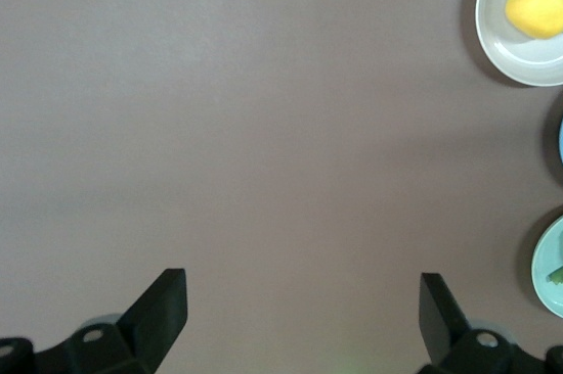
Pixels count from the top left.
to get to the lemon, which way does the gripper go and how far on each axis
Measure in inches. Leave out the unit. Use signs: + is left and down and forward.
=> [-10, -8, 12]
